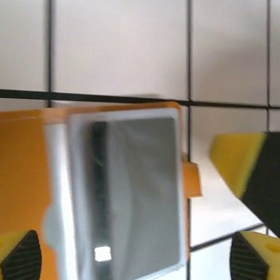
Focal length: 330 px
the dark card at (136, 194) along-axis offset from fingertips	8 cm
